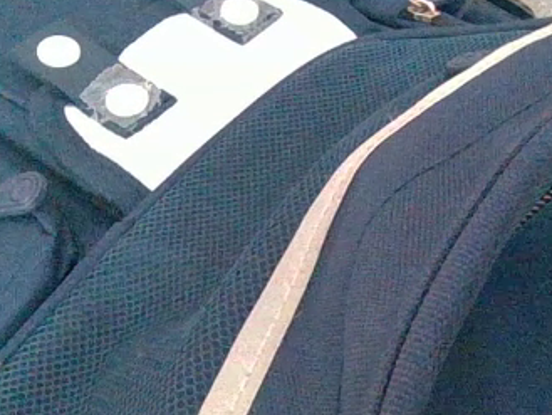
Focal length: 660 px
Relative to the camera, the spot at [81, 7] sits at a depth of 0.272 m.
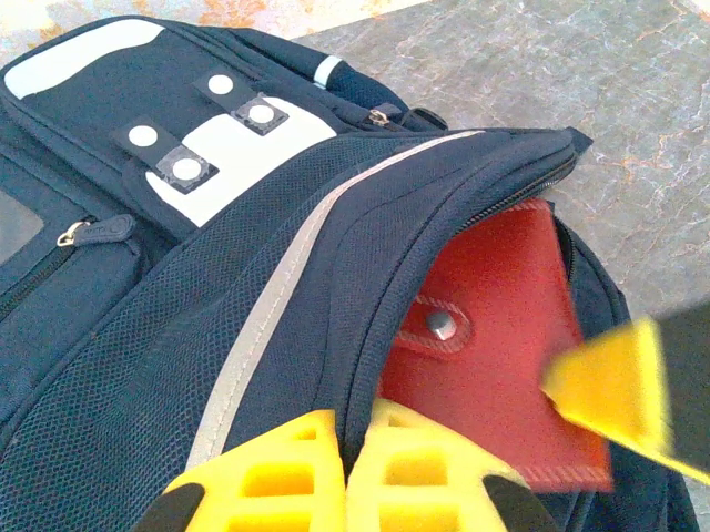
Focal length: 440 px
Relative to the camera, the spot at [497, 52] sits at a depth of 0.418 m.
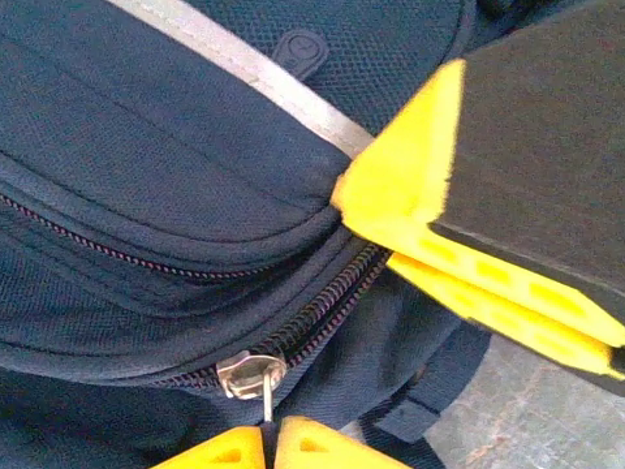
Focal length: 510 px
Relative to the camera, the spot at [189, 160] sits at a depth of 0.120 m.
